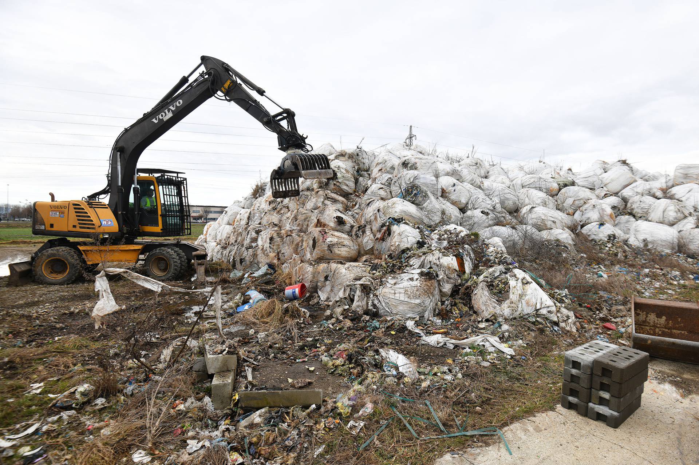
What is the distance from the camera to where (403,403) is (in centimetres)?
285

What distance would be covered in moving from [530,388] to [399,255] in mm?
2677

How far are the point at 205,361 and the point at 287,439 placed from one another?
117 cm

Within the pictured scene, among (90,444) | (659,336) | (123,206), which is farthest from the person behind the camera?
(123,206)

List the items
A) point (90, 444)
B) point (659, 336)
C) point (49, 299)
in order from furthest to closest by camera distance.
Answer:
point (49, 299) → point (659, 336) → point (90, 444)

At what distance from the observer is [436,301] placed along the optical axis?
475 cm

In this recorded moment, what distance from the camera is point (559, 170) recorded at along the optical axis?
11547 millimetres

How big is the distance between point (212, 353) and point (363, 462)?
2.03 metres

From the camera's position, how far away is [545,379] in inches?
128

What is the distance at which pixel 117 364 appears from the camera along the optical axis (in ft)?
11.6

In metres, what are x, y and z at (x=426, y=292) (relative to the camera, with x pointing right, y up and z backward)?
(1.02, -0.79, -4.62)

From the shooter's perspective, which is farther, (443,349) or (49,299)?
(49,299)

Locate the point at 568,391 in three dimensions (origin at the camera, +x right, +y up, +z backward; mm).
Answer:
(1744, -1270, -2779)

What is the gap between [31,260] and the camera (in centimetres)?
715

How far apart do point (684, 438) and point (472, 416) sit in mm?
1426

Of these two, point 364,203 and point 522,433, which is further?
point 364,203

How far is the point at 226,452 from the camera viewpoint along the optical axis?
7.47 ft

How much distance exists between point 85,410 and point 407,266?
383 centimetres

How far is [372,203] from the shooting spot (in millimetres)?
6777

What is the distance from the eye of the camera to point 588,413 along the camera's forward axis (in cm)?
266

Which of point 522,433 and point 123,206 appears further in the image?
point 123,206

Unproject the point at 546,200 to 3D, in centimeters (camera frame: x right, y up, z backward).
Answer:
(488, 80, -866)

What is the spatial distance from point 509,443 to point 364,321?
2403 mm
